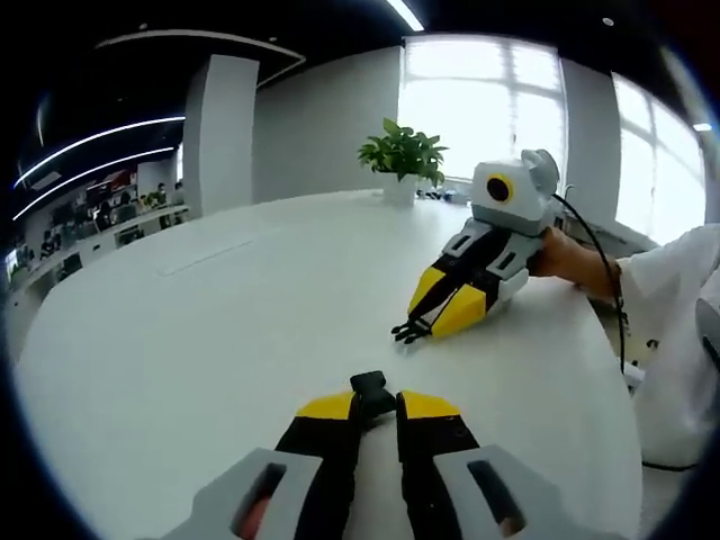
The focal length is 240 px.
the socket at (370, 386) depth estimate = 13 cm
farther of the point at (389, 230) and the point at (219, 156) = The point at (219, 156)
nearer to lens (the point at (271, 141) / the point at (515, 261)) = The point at (515, 261)
